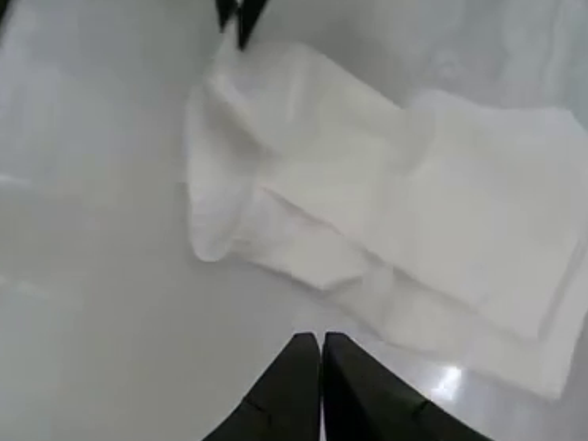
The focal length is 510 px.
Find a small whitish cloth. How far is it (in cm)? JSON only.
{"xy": [430, 207], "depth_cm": 32.7}
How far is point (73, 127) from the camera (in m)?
0.364
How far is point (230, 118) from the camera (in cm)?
35.1
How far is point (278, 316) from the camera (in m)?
0.329
